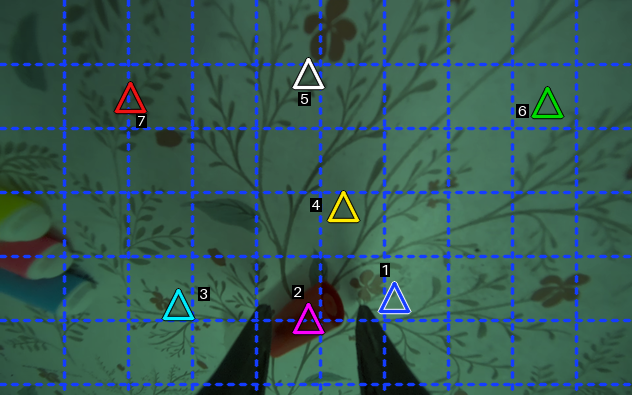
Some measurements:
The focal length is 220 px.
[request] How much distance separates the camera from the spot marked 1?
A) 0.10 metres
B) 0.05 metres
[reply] A
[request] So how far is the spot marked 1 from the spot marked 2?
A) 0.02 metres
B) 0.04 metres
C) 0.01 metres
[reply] B
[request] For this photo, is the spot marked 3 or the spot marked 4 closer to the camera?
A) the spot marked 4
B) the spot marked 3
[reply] A
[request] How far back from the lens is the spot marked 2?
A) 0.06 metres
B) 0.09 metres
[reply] B
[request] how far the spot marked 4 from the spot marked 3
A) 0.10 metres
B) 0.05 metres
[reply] A
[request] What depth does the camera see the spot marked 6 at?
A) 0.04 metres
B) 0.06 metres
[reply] B
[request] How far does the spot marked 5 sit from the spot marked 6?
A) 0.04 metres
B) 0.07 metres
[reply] B
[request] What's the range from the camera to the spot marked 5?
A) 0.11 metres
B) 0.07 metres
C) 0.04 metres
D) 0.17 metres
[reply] B
